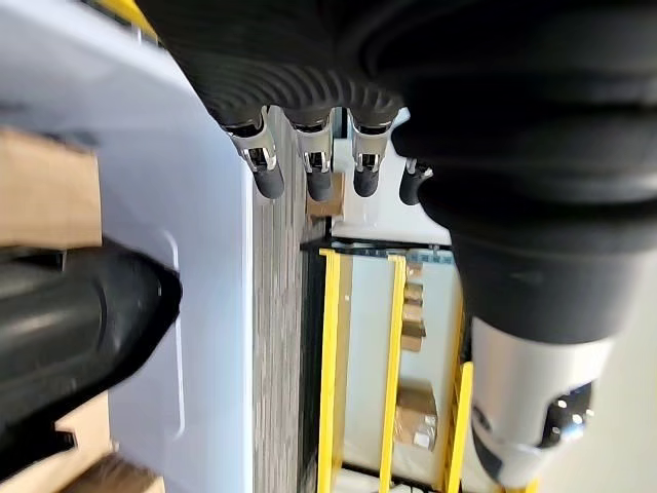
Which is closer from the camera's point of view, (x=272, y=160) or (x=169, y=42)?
(x=169, y=42)

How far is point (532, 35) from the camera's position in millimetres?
41

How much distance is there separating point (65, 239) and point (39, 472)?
16.9 cm

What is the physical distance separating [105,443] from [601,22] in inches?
14.98

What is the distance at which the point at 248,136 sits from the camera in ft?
0.413

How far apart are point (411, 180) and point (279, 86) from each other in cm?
10.4

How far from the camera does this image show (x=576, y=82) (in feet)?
0.136

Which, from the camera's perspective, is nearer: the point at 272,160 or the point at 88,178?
the point at 272,160

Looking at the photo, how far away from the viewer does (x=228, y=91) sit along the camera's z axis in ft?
0.292

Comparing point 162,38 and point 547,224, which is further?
point 162,38

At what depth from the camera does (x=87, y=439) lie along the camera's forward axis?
0.859 ft

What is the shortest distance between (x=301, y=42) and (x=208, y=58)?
2.5cm

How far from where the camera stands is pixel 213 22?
0.064m

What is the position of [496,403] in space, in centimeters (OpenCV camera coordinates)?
(3.4, 2.9, 6.9)

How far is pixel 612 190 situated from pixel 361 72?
0.047 meters

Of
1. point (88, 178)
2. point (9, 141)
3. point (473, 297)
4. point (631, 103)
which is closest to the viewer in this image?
point (631, 103)

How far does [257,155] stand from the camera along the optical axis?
0.143 m

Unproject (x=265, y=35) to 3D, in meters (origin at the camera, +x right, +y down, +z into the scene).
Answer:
(-0.014, -0.046, 0.064)

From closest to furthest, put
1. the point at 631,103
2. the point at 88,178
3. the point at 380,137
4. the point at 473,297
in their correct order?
the point at 631,103
the point at 473,297
the point at 380,137
the point at 88,178

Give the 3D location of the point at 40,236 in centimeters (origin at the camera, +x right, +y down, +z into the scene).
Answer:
(-20.1, -2.0, 21.7)

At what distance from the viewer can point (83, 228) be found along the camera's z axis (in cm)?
24.7

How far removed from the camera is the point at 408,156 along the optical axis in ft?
0.215
